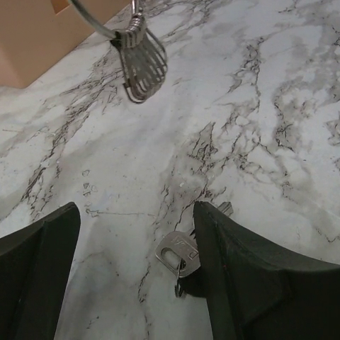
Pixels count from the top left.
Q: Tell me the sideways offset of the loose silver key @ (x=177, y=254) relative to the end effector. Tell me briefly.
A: Looks like 2.1 cm right.
